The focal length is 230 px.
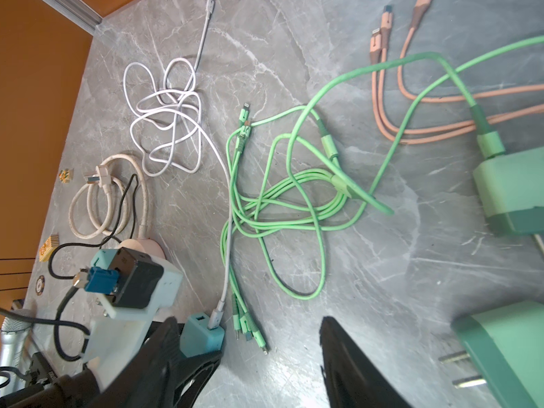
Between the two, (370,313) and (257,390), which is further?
(257,390)

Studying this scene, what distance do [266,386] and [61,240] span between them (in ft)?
1.700

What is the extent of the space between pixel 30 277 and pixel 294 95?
28.01 inches

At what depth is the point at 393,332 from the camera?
0.186m

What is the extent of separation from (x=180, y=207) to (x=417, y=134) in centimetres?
27.2

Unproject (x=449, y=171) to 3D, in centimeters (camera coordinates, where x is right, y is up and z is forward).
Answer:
(13.1, 2.3, 18.5)

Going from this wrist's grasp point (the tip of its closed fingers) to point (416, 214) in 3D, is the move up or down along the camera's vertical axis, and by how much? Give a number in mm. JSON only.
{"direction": "up", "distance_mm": 41}

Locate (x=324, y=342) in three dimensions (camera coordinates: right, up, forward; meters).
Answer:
(0.020, -0.050, 0.092)

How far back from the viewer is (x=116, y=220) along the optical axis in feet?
1.216

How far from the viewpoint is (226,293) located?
254mm

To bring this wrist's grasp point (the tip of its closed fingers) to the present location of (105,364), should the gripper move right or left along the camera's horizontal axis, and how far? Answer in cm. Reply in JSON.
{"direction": "left", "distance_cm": 11.4}

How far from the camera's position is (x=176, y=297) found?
285mm

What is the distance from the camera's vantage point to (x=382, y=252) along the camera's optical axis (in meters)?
0.196

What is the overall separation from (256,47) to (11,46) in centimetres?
61.6

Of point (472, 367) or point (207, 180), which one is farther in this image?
point (207, 180)

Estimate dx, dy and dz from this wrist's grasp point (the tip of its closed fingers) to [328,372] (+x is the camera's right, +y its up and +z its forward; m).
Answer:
(0.032, -0.010, -0.006)

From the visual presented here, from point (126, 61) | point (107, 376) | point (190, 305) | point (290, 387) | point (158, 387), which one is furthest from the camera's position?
point (126, 61)

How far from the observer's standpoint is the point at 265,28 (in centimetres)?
28.4

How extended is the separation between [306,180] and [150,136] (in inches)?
11.17

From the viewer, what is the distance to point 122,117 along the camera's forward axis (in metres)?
0.412

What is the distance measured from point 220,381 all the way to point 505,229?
268 millimetres

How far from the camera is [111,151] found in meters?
0.412

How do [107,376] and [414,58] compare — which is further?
[414,58]

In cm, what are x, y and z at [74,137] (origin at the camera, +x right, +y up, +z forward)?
(-47.6, 14.9, 49.9)

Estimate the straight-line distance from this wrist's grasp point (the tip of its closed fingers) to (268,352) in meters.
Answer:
0.155

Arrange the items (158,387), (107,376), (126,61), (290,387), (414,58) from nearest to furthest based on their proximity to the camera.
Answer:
(158,387)
(107,376)
(414,58)
(290,387)
(126,61)

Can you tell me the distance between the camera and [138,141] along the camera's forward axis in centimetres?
37.5
